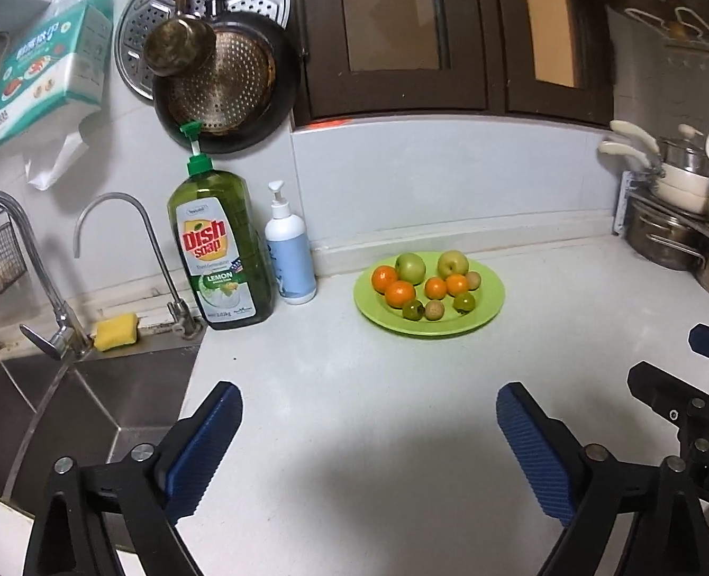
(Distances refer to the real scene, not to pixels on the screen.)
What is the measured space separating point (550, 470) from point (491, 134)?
1.855 ft

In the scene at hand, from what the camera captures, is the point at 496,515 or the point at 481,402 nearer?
the point at 496,515

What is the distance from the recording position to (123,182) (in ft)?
1.417

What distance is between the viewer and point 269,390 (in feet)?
1.151

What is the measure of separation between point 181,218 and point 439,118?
433mm

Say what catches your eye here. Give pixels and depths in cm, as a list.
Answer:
- white counter (373, 411): 31.1 cm
- dish soap (214, 253): 39.4 cm
- fruits (431, 286): 45.1 cm
- green plate (490, 305): 41.4 cm

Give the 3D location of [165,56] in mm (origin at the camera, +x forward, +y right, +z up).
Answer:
(278, -240, 289)

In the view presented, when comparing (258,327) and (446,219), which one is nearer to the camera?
(258,327)

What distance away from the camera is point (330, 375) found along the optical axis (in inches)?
14.30

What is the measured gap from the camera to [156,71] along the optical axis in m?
0.294

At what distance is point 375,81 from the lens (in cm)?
48.5

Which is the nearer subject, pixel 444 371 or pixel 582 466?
pixel 582 466

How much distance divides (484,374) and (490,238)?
0.332 m

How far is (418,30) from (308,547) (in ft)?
2.450

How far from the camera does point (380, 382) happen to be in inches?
13.62

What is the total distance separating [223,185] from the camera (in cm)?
37.3

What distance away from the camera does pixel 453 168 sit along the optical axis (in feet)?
1.692

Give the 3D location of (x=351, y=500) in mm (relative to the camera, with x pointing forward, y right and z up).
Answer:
(231, -4, -178)
